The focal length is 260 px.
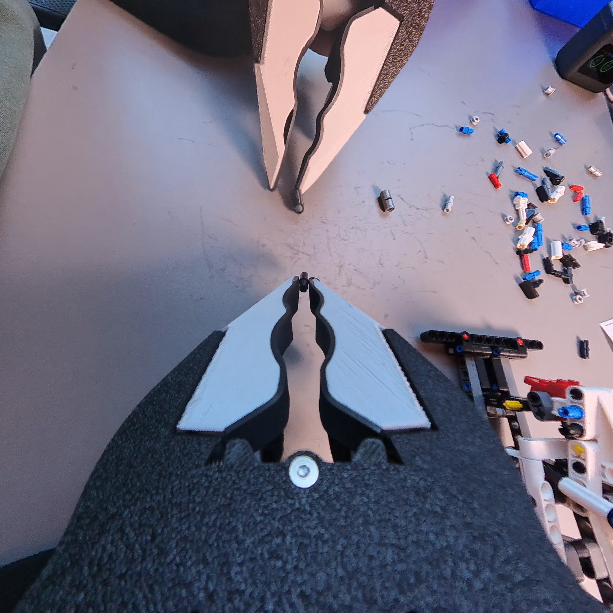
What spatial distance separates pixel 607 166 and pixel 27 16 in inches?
22.07

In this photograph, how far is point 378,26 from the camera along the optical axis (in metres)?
0.133

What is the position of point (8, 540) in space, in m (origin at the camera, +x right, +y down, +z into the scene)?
(-0.127, 0.099, 0.109)

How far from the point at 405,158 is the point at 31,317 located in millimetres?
284

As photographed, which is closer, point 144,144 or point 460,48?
point 144,144

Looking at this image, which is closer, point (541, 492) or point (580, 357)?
point (541, 492)

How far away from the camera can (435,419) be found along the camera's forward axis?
66mm

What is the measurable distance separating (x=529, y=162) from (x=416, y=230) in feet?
0.603

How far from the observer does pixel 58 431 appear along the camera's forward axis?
123mm

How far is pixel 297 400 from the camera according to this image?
0.154 metres

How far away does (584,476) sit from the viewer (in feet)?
0.373

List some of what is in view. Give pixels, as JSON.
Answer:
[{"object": "small black pin", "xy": [303, 282]}]

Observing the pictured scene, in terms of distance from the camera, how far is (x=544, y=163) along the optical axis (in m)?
0.279

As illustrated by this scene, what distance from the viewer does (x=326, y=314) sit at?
0.344 feet

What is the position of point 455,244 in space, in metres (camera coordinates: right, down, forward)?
(0.126, -0.053, 0.218)

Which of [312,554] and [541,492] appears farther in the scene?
[541,492]

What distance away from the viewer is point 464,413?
67 millimetres

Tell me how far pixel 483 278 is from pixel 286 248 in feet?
0.550
